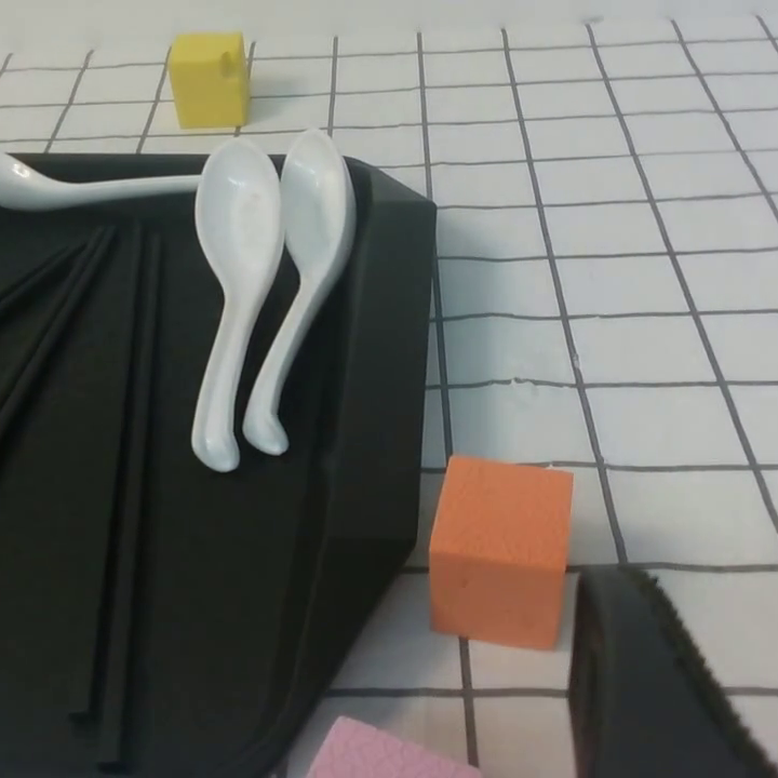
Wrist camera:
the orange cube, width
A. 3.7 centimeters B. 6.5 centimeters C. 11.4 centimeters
A
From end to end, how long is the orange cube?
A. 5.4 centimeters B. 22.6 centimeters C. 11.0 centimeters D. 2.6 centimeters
A
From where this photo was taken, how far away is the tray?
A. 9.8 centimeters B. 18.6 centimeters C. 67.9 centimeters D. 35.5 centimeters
D
